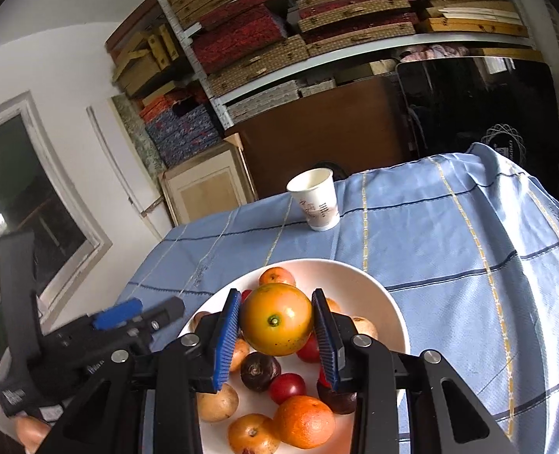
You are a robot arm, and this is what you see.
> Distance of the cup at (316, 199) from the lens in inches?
About 13.8 inches.
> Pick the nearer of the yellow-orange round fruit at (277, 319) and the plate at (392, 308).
The yellow-orange round fruit.
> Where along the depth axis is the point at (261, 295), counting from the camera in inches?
About 4.2 inches.
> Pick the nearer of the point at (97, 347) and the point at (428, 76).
The point at (97, 347).
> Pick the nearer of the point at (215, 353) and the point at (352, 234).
The point at (215, 353).
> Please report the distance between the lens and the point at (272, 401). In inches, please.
About 7.2 inches.
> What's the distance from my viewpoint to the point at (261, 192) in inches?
About 52.9 inches.
